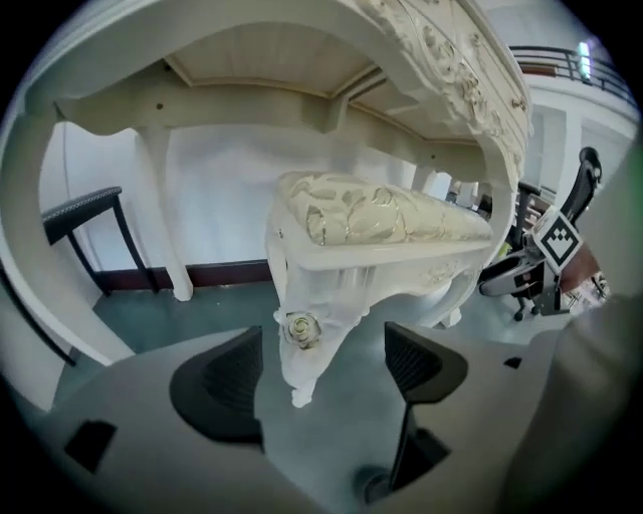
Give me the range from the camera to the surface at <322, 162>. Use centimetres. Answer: 45.0
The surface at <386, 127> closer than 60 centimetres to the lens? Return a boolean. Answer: True
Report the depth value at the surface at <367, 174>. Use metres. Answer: 0.537
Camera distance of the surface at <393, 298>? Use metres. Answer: 0.618
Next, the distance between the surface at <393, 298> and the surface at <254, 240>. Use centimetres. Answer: 60.9
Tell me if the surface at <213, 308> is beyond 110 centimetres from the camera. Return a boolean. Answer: False
